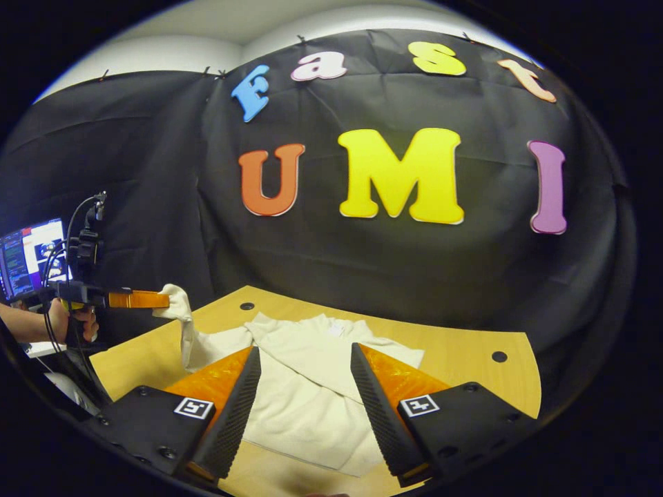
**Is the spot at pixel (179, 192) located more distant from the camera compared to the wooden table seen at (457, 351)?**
Yes

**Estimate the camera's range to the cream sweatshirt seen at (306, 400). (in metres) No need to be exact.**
0.34 metres

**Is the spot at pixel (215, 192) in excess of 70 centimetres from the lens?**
Yes

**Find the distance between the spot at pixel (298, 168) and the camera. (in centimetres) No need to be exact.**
72 centimetres

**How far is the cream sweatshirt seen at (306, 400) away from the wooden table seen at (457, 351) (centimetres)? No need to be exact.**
44 centimetres

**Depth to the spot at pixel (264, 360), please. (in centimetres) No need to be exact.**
45 centimetres

